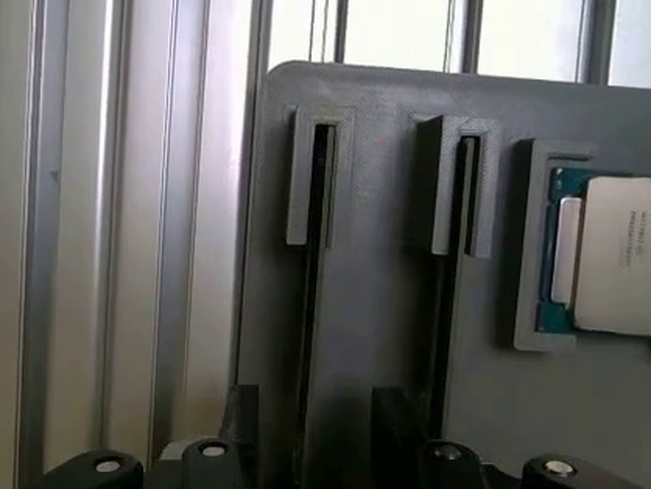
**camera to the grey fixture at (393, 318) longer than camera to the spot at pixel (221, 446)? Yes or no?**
Yes

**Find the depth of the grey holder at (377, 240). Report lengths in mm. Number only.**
177

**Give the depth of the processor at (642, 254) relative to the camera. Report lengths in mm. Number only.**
171

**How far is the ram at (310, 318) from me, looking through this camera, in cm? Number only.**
16.6

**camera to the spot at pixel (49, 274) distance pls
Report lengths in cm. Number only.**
17.7

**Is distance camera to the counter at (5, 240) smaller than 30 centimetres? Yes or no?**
Yes

